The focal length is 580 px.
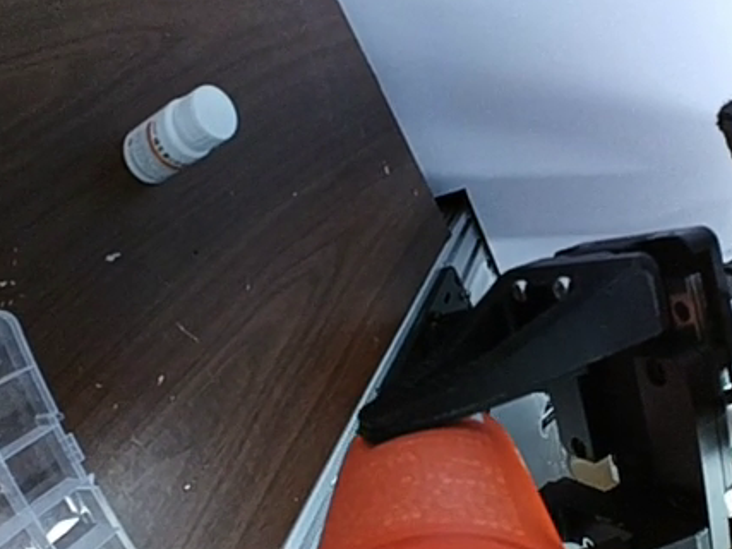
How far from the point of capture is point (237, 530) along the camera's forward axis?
0.286 metres

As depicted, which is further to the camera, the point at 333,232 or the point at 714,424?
the point at 333,232

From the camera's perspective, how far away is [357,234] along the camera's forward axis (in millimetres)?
459

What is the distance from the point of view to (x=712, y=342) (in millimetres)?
136

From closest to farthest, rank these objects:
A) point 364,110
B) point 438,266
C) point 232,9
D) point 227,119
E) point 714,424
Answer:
point 714,424
point 227,119
point 232,9
point 364,110
point 438,266

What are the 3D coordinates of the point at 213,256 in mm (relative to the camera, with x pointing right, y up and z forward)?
(-88, 10, 325)

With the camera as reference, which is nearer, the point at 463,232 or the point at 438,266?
the point at 438,266

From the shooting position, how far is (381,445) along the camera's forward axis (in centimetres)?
12.2

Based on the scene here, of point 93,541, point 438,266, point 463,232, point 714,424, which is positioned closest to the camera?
point 714,424

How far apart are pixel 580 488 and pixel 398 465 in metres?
0.103

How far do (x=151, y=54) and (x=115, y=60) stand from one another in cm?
3.0

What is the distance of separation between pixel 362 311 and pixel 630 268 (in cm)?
31.9

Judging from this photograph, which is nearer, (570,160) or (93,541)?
(93,541)

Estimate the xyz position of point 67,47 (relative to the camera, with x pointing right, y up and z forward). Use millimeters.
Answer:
(-159, 118, 262)

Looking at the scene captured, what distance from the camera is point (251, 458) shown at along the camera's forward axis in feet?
1.017

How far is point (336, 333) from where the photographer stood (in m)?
0.407

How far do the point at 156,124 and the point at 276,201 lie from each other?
126 mm

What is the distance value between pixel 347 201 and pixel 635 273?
1.131ft

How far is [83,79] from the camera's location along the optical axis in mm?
269

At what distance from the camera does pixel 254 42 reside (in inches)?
15.75

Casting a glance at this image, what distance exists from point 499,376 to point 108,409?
19.5cm

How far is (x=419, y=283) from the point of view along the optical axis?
0.525 m

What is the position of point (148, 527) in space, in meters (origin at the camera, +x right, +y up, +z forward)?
(-0.105, -0.117, 0.242)
